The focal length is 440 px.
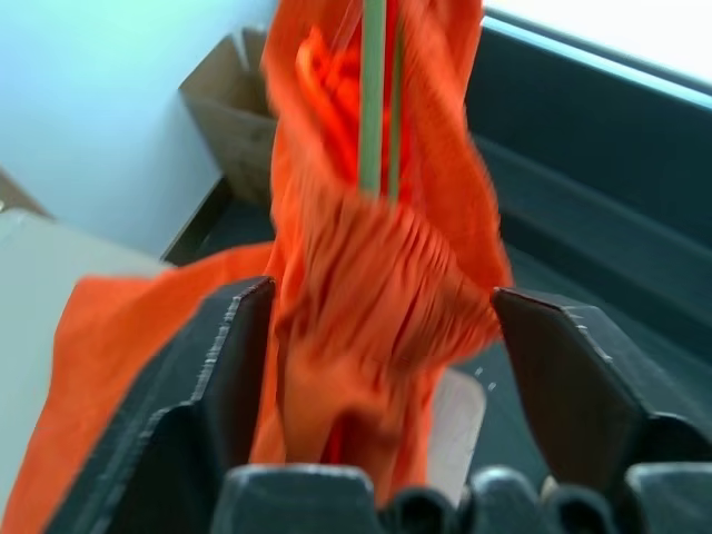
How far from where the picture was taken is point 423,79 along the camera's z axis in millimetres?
105

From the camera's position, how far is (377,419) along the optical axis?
0.299 feet

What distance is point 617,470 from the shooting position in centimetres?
6.3

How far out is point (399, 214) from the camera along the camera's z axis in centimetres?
9.2

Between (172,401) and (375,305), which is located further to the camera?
(375,305)

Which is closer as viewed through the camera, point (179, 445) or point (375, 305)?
point (179, 445)

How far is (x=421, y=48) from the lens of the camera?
0.346 feet

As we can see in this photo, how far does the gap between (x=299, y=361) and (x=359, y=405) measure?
1.5cm

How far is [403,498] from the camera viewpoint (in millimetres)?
64

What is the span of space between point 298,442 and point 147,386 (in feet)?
0.120

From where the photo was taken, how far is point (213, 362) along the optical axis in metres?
0.066

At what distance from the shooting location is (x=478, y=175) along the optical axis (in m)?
0.106

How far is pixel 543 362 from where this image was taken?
0.266 feet

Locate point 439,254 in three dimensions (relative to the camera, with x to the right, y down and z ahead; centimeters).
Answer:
(2.0, -0.3, 9.7)

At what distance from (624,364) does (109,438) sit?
7.5 cm

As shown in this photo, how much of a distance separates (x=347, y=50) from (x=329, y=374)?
0.264 ft

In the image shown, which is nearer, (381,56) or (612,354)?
(612,354)

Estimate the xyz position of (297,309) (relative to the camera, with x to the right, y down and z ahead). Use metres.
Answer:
(-0.011, 0.009, 0.094)

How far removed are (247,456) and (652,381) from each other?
0.065m

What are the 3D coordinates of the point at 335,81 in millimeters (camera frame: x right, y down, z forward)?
(-4, -46, 110)
